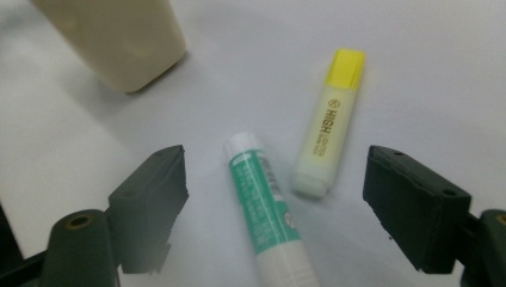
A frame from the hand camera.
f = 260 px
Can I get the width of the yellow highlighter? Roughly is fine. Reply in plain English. About 2 centimeters, judging by the image.
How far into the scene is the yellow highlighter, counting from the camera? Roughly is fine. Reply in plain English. Roughly 17 centimeters.
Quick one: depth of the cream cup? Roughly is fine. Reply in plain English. It's 19 centimeters away.
